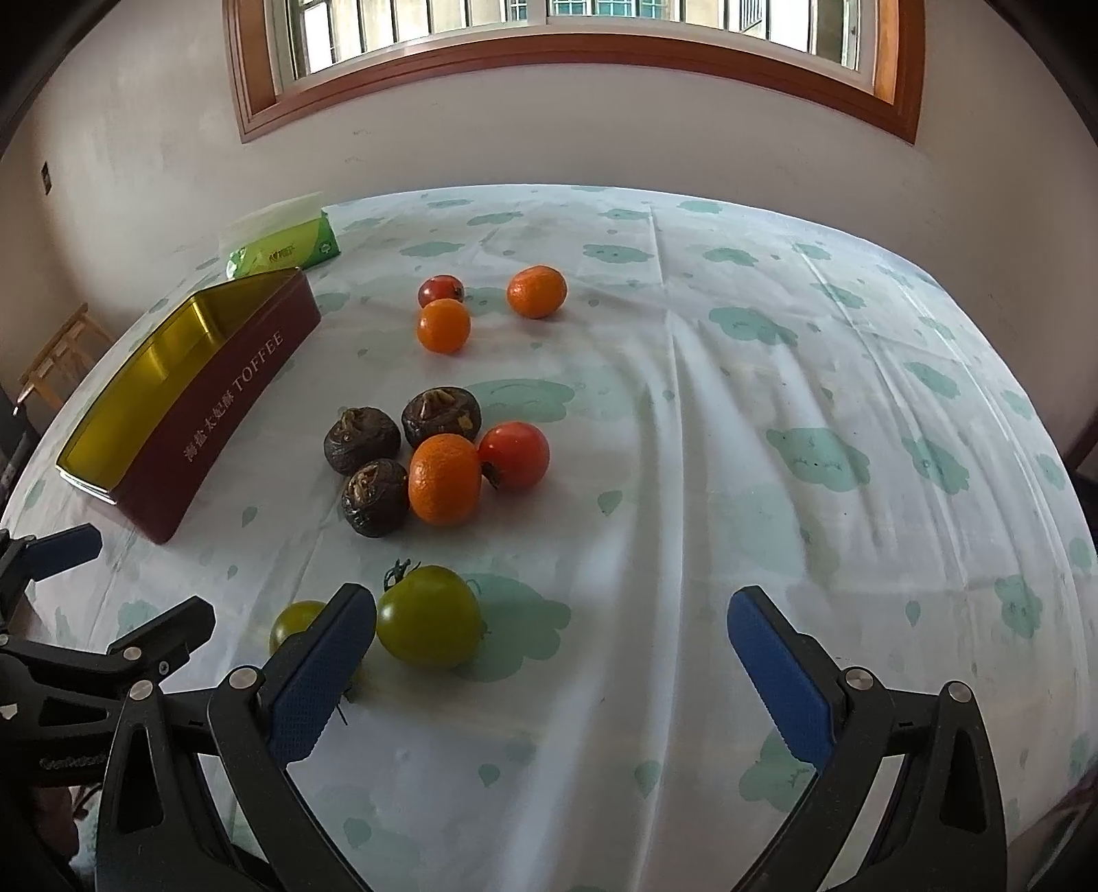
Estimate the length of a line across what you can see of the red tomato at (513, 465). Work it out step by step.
Actual size ~ 3.1 cm
Opposite edges: (513, 421), (513, 493)
Size in pixels = 493 - 421 = 72 px
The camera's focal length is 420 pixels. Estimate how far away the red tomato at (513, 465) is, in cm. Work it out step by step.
Depth = focal length * actual size / size in pixels = 420 * 3.1 / 72 = 18.1 cm
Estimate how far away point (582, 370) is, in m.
0.245
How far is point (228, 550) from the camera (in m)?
0.172
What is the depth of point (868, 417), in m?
0.218
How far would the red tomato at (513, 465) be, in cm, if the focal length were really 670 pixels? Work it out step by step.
Depth = focal length * actual size / size in pixels = 670 * 3.1 / 72 = 28.8 cm
